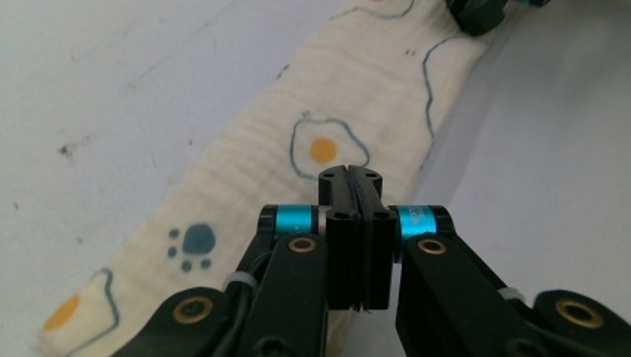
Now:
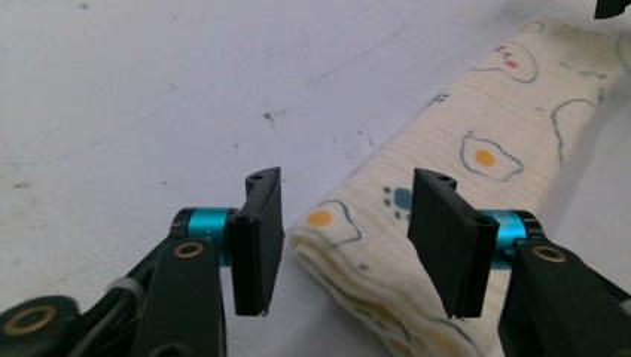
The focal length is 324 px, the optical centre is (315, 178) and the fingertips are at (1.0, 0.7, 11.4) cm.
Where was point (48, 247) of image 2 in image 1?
out of view
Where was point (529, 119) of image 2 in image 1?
[394, 71]
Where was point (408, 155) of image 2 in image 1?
[214, 172]
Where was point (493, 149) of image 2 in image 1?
[337, 133]
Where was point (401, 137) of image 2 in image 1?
[210, 146]
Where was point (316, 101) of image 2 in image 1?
[133, 112]
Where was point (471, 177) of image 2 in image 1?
[302, 187]
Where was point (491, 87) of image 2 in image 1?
[344, 37]
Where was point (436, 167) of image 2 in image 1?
[254, 180]
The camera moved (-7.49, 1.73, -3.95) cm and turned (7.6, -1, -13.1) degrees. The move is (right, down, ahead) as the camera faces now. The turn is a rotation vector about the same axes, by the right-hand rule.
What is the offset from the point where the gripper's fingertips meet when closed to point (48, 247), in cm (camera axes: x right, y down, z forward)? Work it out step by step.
In image 1: out of view, so can't triangulate
Depth by eye ≈ 12.4 cm
Right of the camera ≈ -10.4 cm
Down from the camera ≈ 2.7 cm
Offset = (right, down, depth) − fingertips = (-10.4, 2.7, 12.4) − (1.0, 0.7, 11.4) = (-11.4, 2.0, 1.0) cm
Between the fingers? no
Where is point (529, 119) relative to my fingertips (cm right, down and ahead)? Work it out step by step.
In image 1: (394, 71)
Lens distortion: small
Corrected for the turn = (394, 71) rotated by (-7.6, 1, 13.1) degrees = (414, 137)
Shift in x = 414 − 529 = -115 px
Pixels from centre = 414 − 315 = 99 px
Depth = (focal length × move right − pixels from centre × move ahead) ÷ shift = (324 × (-7.49) − 99 × (-3.95)) ÷ (-115) = (-2426.76 − (-391.05)) ÷ (-115) = -2035.71 ÷ (-115) = 17.7 cm
Right of the camera = (x − centre x) × depth ÷ focal length = (529 − 315) × 17.7 ÷ 324 = 11.7 cm
Down from the camera = (y − centre y) × depth ÷ focal length = (119 − 178) × 17.7 ÷ 324 = -3.2 cm
Offset = (right, down, depth) − fingertips = (11.7, -3.2, 17.7) − (1.0, 0.7, 11.4) = (10.7, -3.9, 6.3) cm
Between the fingers? no
